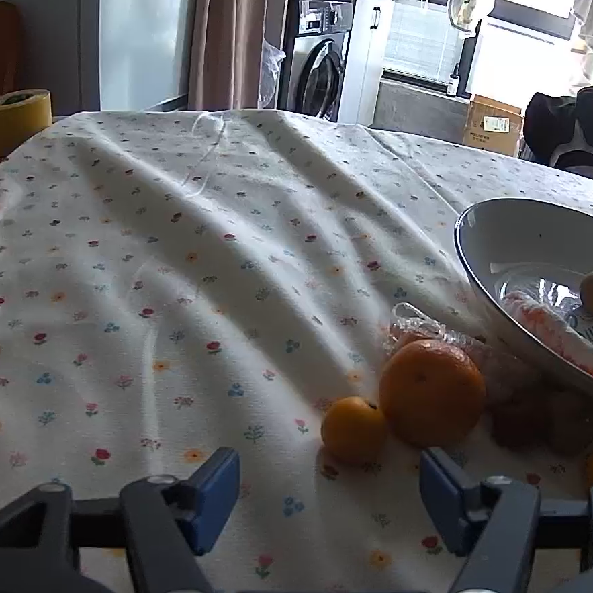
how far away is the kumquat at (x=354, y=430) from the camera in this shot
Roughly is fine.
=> Around 18 centimetres
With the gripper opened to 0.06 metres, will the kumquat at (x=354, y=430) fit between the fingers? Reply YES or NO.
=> YES
